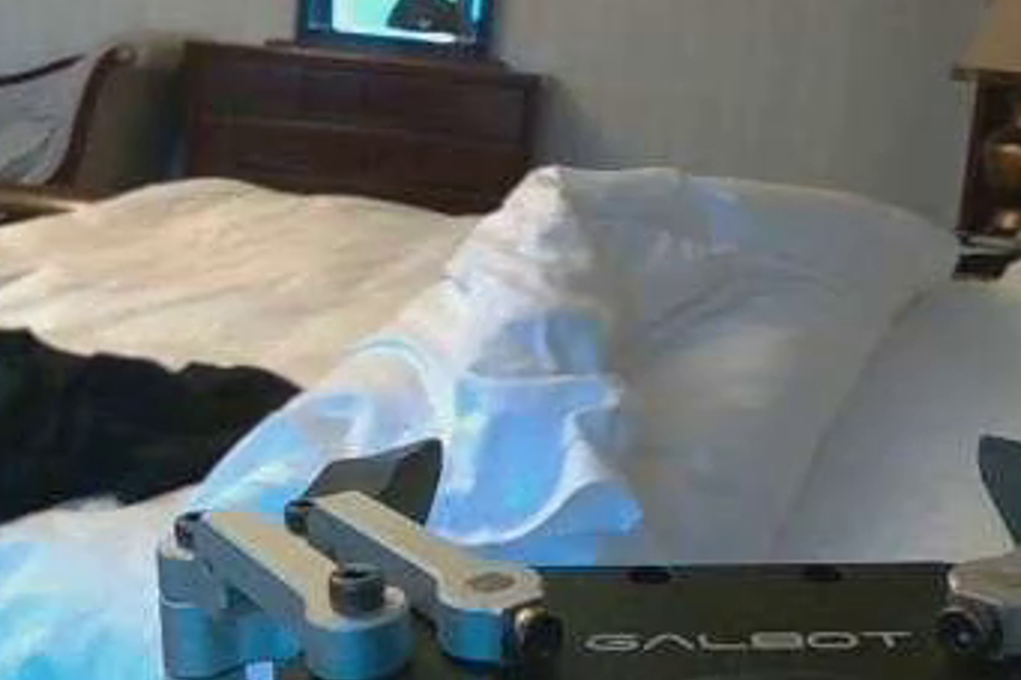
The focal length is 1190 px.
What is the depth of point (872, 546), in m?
1.012
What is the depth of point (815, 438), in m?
1.193
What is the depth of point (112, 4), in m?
4.280
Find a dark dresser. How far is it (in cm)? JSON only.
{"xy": [294, 118], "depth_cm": 385.8}
